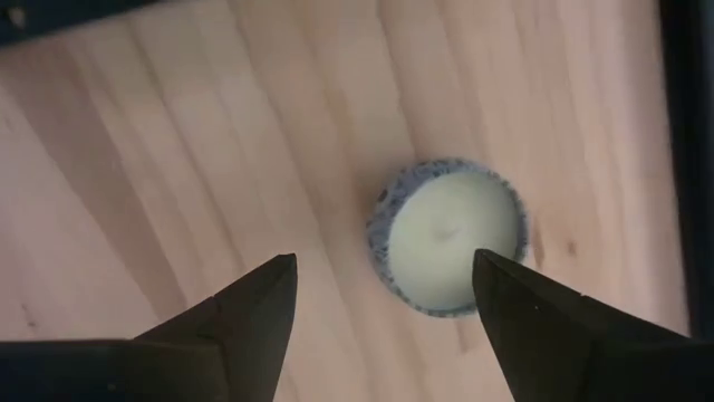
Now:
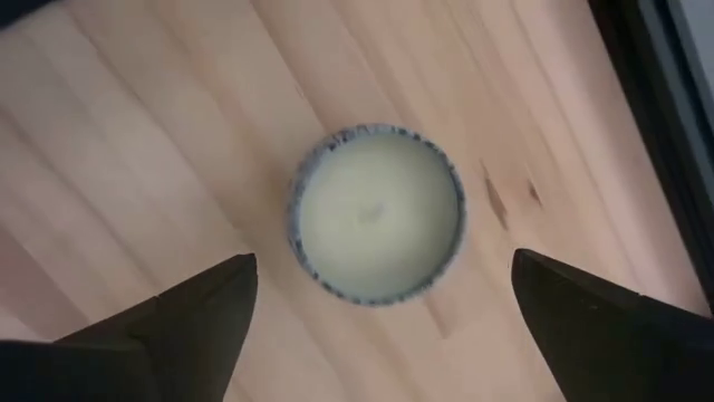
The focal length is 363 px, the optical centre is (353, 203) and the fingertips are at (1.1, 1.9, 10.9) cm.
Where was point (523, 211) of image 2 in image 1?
[558, 259]
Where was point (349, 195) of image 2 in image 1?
[435, 217]
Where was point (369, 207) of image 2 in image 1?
[447, 230]
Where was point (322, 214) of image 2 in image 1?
[409, 228]
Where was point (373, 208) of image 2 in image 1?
[450, 232]
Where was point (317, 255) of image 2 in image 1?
[396, 261]
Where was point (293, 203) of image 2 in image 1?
[389, 213]
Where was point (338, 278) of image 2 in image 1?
[407, 285]
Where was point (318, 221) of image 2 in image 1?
[405, 233]
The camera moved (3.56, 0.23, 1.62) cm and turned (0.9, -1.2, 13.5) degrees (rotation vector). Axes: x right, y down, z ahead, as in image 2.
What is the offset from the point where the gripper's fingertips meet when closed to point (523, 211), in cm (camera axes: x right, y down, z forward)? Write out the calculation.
Same point in image 1: (558, 259)
Lens distortion: small
Without the rotation = (558, 259) rotated by (-0.9, 1.2, -13.5) degrees = (577, 214)
Shift in x = 577 − 523 = 54 px
Pixels from centre = 577 − 353 = 224 px
Depth = (focal length × move right − pixels from centre × move ahead) ÷ shift = (363 × 3.56 − 224 × 1.62) ÷ 54 = (1292.28 − 362.88) ÷ 54 = 929.4 ÷ 54 = 17.2 cm
Right of the camera = (x − centre x) × depth ÷ focal length = (523 − 353) × 17.2 ÷ 363 = 8.1 cm
Down from the camera = (y − centre y) × depth ÷ focal length = (211 − 203) × 17.2 ÷ 363 = 0.4 cm
From the fingertips = (right, down, depth) − fingertips = (8.1, 0.4, 17.2) − (1.1, 1.9, 10.9) = (7.0, -1.5, 6.3) cm
Is that point where the fingertips would close? no
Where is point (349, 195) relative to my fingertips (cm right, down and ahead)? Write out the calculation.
Same point in image 1: (435, 217)
Lens distortion: small
Without the rotation = (435, 217) rotated by (-0.9, 1.2, -13.5) degrees = (445, 202)
Shift in x = 445 − 349 = 96 px
Pixels from centre = 445 − 353 = 92 px
Depth = (focal length × move right − pixels from centre × move ahead) ÷ shift = (363 × 3.56 − 92 × 1.62) ÷ 96 = (1292.28 − 149.04) ÷ 96 = 1143.24 ÷ 96 = 11.9 cm
Right of the camera = (x − centre x) × depth ÷ focal length = (349 − 353) × 11.9 ÷ 363 = -0.1 cm
Down from the camera = (y − centre y) × depth ÷ focal length = (195 − 203) × 11.9 ÷ 363 = -0.3 cm
From the fingertips = (right, down, depth) − fingertips = (-0.1, -0.3, 11.9) − (1.1, 1.9, 10.9) = (-1.2, -2.2, 1.0) cm
Is that point where the fingertips would close? no
